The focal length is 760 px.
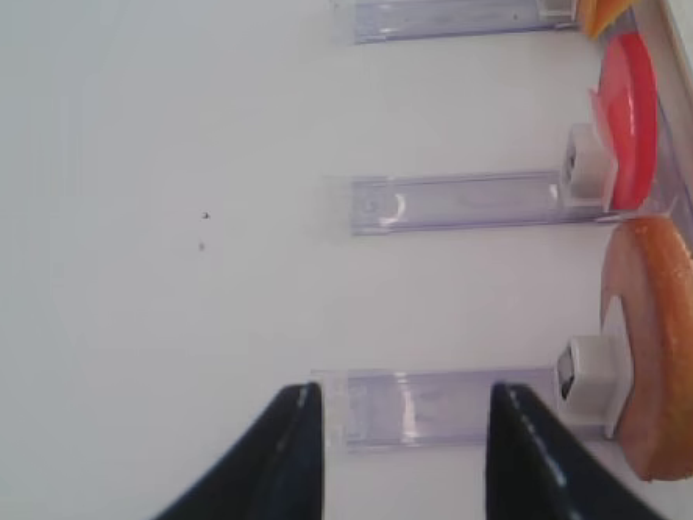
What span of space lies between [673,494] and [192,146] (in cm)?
30.3

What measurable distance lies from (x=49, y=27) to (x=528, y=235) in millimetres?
349

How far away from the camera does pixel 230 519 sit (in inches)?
3.16

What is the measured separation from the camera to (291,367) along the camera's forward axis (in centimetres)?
35.2

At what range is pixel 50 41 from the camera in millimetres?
510

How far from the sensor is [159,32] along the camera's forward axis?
19.82 inches

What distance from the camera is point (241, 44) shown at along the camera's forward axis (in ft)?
1.598

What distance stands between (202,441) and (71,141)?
0.210 metres

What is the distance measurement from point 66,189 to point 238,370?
15.7 centimetres

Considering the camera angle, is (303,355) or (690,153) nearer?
(303,355)

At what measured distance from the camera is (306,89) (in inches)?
17.98

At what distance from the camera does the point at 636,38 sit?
12.98 inches

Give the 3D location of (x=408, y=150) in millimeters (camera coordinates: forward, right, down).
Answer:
(419, 34, -60)

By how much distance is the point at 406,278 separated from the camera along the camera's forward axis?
14.65 inches

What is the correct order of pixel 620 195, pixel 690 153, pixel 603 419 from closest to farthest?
pixel 603 419
pixel 620 195
pixel 690 153

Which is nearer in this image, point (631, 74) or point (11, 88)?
point (631, 74)

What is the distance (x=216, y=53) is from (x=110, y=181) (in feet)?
0.367

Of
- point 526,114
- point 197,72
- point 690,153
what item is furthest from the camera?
point 197,72

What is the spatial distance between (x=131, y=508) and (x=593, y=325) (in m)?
0.214

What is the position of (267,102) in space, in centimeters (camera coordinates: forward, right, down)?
(45.5, -4.6, -9.3)

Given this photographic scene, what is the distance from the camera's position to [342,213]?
400 mm

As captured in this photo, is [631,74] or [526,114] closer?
[631,74]

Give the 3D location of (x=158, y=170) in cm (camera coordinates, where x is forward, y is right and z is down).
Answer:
(43.3, -10.4, -5.0)
